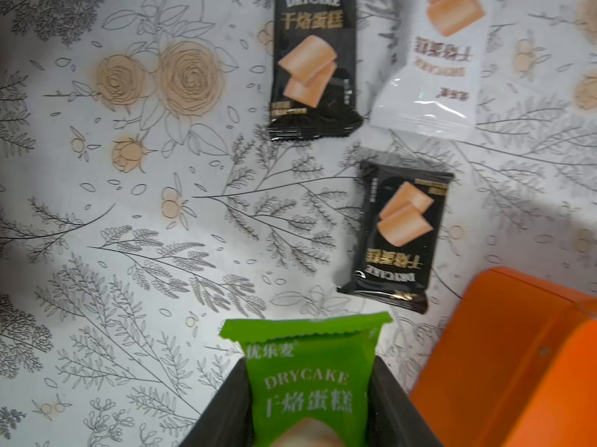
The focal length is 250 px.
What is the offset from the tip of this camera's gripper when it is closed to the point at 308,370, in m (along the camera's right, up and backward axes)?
(0.000, 0.007, 0.015)

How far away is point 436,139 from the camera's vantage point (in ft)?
0.483

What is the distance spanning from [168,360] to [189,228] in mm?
82

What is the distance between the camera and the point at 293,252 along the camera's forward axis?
15.5 cm

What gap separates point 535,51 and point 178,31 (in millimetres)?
203

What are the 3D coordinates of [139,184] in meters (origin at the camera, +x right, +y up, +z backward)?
(-0.095, 0.022, -0.155)

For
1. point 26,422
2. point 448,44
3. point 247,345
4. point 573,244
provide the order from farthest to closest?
point 26,422 → point 573,244 → point 448,44 → point 247,345

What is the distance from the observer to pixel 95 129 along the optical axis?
0.152 meters

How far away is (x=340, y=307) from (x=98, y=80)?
19.1cm

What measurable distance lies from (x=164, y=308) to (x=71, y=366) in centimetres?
7.3

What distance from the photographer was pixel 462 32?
126mm

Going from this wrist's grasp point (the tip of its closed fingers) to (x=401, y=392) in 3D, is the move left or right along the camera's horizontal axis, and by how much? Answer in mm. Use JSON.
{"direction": "right", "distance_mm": 27}

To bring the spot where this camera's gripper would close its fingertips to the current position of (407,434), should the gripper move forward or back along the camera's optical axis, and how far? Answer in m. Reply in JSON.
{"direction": "back", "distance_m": 0.036}

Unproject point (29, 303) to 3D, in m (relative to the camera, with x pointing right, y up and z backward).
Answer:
(-0.169, -0.047, -0.164)

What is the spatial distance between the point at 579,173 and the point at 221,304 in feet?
0.747

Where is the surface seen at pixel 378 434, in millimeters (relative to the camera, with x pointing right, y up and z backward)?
(25, -62, -78)

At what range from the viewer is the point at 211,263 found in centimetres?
15.8

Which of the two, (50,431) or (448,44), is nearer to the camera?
(448,44)

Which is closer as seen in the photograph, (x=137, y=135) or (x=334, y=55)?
(x=334, y=55)

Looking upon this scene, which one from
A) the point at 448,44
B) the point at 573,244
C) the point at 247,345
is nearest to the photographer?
the point at 247,345

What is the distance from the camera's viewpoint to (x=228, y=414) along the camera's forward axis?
0.222 feet

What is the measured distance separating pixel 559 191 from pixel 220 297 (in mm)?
214

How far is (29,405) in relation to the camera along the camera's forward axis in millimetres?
170

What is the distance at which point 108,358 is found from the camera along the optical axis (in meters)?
0.166

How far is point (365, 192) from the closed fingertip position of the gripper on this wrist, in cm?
9.0

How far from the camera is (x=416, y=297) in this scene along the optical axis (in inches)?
5.59

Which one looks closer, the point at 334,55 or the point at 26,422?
the point at 334,55
